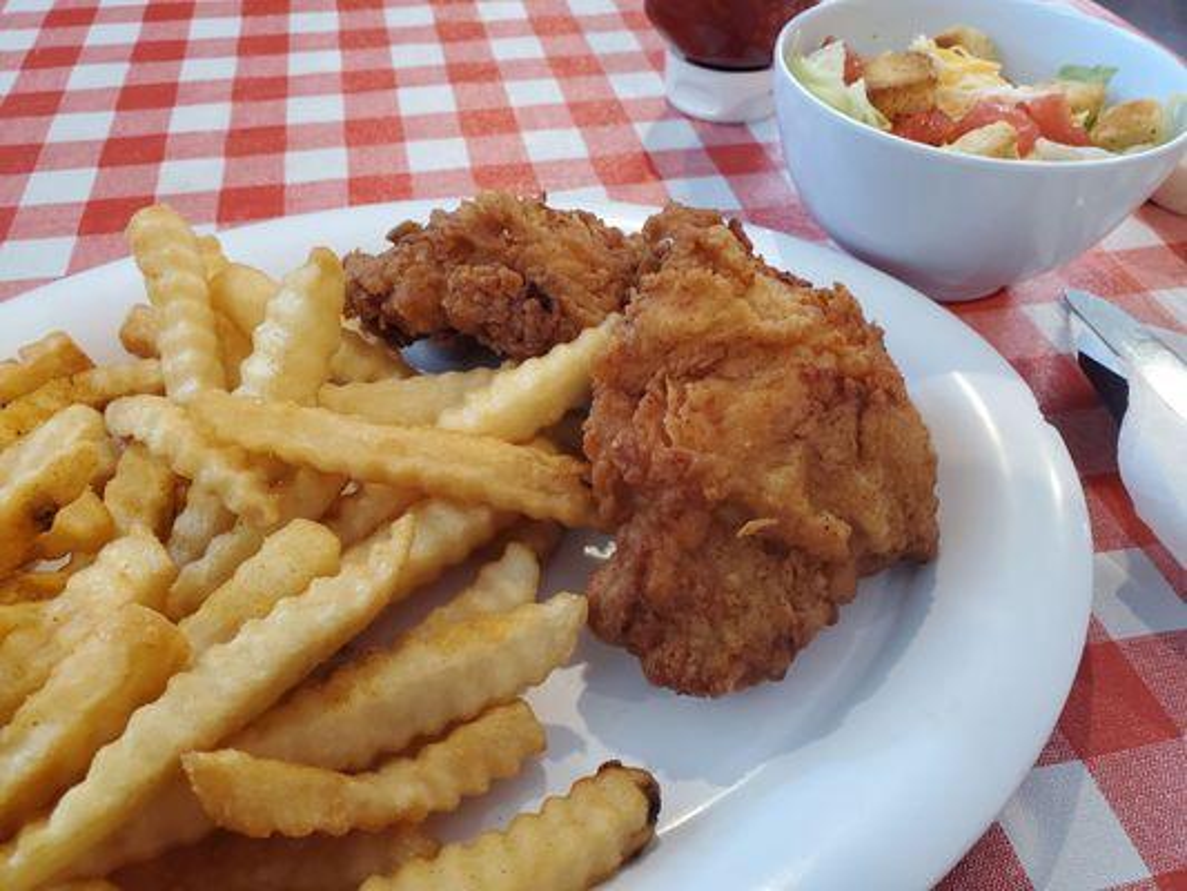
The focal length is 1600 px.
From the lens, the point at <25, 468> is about 0.364 metres away.
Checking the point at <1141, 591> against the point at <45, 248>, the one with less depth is the point at <1141, 591>.
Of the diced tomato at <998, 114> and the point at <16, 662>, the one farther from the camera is the diced tomato at <998, 114>.
